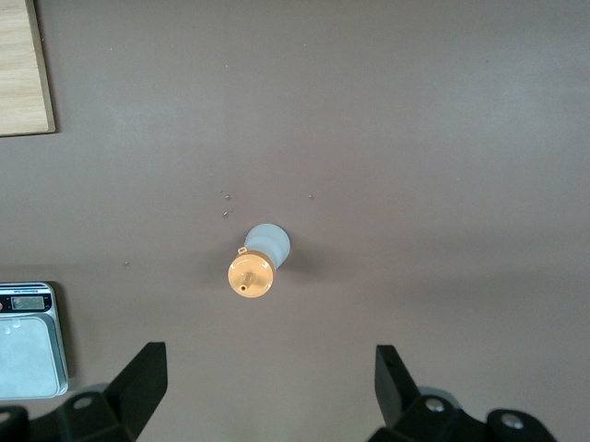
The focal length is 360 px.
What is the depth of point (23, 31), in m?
0.522
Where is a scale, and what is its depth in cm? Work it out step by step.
Location: (33, 368)
Edges: (34, 283), (34, 398)
Size in the image = 398 − 283 = 115 px
Actual size ≈ 19.7 cm
Distance from the camera = focal length × actual size / size in the image = 360 × 19.7 / 115 = 61.7 cm
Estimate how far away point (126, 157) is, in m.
0.558
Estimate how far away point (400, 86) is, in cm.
51.7
